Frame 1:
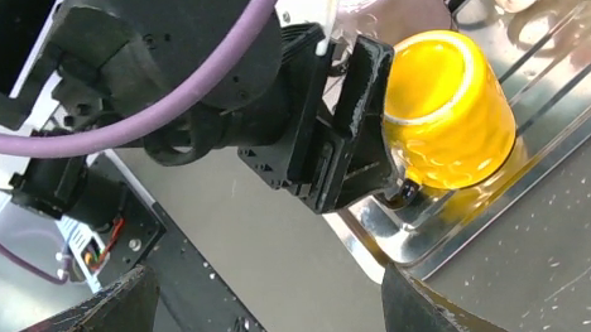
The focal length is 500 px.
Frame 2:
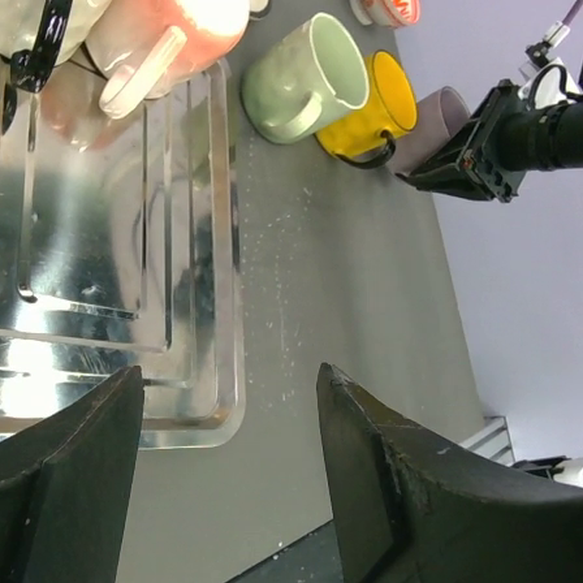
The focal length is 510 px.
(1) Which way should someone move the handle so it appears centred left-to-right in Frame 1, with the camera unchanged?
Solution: left
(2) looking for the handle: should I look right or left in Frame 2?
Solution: left
